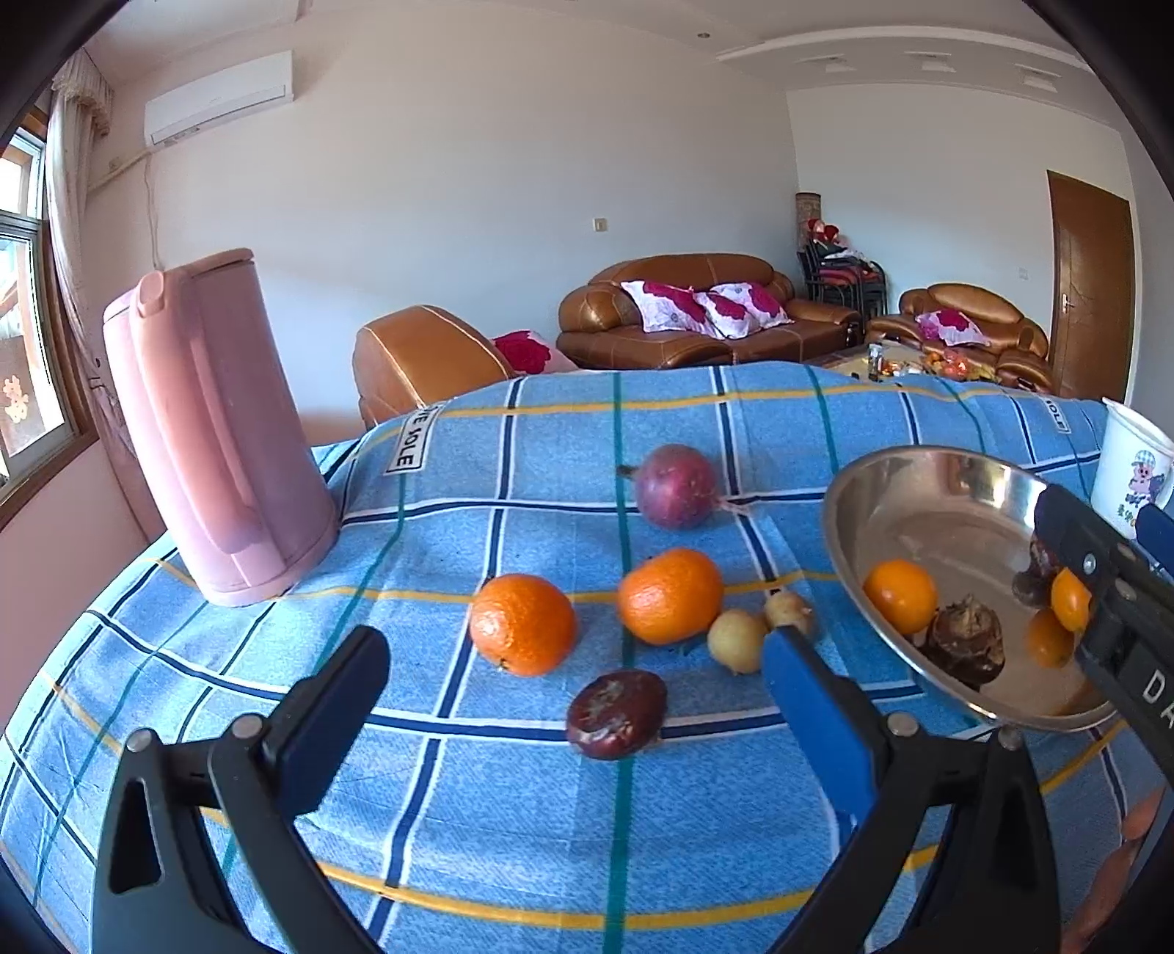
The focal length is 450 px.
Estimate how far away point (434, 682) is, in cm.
19.0
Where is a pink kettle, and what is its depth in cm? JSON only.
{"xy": [213, 434], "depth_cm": 16.7}
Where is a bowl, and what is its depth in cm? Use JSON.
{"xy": [910, 485], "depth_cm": 24.4}
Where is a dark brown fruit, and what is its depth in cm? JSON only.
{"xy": [617, 714], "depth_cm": 14.3}
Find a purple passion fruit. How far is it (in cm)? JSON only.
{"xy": [676, 486], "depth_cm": 24.7}
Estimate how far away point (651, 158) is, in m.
2.398
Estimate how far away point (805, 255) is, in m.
3.144
